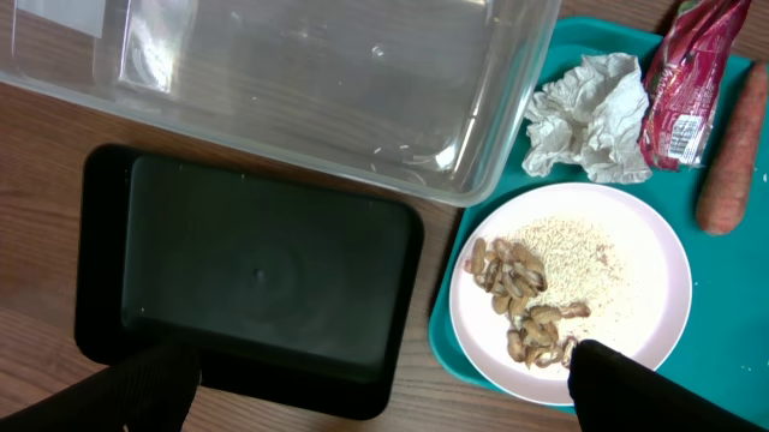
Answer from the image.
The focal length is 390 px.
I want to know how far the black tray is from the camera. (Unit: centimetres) 34.6 cm
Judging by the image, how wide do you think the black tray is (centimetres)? 18.4 cm
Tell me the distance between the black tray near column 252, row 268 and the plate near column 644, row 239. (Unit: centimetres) 32.5 cm
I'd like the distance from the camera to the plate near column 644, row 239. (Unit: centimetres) 30.5 cm
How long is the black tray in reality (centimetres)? 27.5 cm
